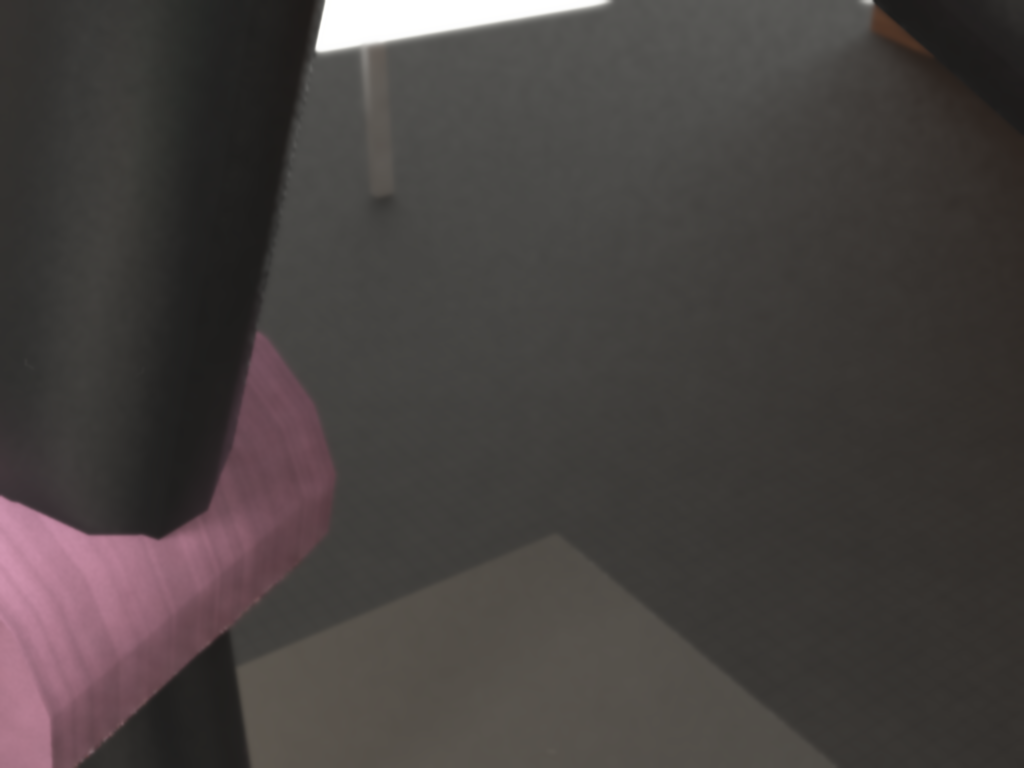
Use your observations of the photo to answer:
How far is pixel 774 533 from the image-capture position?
6.891ft

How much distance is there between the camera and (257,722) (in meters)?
0.516

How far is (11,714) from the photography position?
25.7 cm

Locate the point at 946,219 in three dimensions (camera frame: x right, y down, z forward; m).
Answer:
(1.142, -0.432, 3.295)

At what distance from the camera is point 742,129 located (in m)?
3.958

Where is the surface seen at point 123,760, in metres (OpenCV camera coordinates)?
(-0.094, 0.091, 0.303)

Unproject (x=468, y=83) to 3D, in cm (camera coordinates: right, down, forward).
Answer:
(-15.4, -106.2, 443.0)

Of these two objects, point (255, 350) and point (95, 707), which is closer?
point (95, 707)

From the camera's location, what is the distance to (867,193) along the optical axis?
3463mm

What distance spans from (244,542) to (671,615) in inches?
66.21

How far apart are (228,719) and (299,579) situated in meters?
1.709

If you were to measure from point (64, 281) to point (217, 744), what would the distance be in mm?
154

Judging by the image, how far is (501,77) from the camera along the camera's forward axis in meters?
4.492

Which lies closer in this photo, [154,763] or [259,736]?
[154,763]

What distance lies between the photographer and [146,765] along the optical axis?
307 mm

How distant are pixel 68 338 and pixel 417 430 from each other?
2173mm

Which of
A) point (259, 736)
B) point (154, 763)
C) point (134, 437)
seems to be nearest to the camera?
point (134, 437)

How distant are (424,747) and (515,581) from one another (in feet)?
0.366

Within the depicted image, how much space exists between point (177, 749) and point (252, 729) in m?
0.207

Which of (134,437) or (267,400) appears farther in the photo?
(267,400)

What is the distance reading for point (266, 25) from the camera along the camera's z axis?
0.204 metres

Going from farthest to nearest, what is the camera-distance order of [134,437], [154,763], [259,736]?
[259,736], [154,763], [134,437]

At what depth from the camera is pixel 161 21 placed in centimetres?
19.2
